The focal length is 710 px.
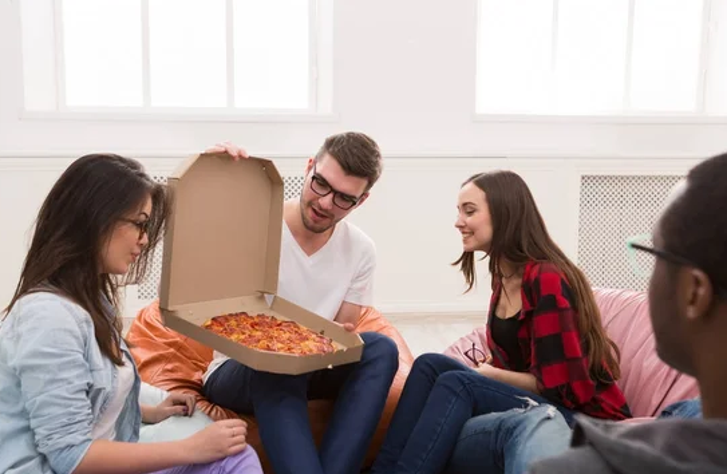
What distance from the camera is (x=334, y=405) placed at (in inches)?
76.6

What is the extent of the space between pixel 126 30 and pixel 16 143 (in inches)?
35.9

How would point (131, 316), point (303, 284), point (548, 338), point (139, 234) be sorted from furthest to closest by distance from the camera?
point (131, 316), point (303, 284), point (548, 338), point (139, 234)

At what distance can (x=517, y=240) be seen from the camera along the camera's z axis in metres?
1.96

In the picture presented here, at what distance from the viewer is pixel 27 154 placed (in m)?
3.72

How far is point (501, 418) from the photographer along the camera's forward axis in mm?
1728

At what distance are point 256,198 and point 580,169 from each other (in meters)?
2.66

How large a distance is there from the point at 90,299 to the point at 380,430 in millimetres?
1000

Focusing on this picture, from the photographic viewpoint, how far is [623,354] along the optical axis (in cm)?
230

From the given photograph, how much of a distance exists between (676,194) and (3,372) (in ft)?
3.75

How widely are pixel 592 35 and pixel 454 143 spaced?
1.22 m

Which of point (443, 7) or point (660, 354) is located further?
point (443, 7)

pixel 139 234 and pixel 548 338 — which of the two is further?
pixel 548 338

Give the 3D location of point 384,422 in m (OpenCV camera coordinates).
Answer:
(0.06, 0.54, 2.06)

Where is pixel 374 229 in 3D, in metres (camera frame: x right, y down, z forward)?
(0.06, -0.04, 4.06)

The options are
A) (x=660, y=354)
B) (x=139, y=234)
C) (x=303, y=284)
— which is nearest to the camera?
(x=660, y=354)

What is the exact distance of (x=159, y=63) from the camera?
4224mm

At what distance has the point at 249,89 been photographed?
435 cm

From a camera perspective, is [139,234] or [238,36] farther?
[238,36]

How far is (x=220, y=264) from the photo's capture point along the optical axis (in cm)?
192

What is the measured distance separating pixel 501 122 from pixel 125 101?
7.41 feet

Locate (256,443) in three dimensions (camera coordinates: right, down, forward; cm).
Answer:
(-30, 57, 197)

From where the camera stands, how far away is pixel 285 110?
4282 mm
